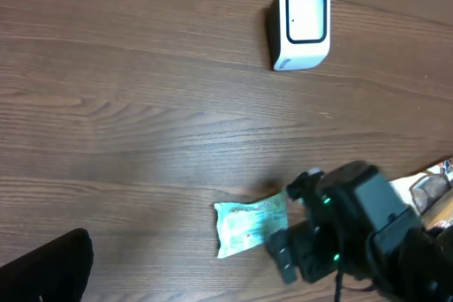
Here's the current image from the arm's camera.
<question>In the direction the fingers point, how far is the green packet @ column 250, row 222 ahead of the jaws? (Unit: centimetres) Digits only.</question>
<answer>29.2</answer>
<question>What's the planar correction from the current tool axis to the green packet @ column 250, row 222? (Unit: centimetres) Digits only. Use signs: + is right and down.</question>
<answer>1.7, 24.6</answer>
